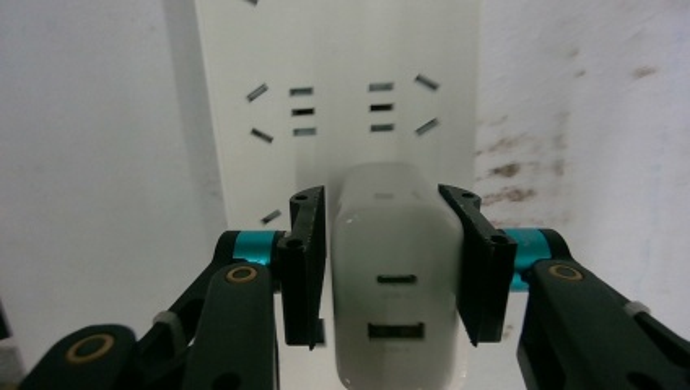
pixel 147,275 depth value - 16 centimeters
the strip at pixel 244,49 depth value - 11 centimeters
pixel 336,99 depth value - 11 centimeters
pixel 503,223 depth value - 15 centimeters
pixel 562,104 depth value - 14 centimeters
